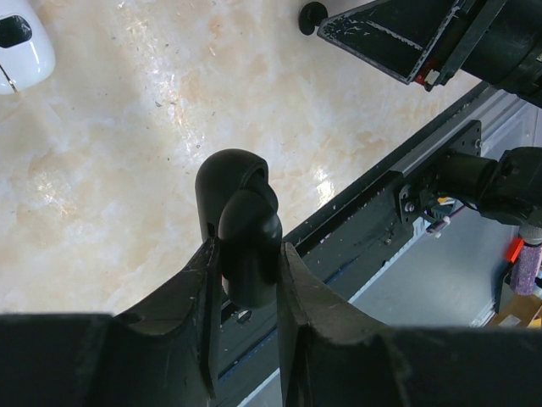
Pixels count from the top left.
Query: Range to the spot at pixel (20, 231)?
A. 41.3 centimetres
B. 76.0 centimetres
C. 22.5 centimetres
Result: C.
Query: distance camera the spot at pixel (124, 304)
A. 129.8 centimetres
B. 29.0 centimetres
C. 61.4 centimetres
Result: B.
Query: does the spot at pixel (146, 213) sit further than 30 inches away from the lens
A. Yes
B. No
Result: B.
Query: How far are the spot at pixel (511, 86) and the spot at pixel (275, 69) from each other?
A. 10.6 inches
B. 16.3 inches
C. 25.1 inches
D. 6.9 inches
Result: D.
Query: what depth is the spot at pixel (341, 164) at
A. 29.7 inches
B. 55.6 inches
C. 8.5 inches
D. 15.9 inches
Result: D.
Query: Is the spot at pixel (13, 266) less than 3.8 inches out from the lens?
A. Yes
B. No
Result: B.
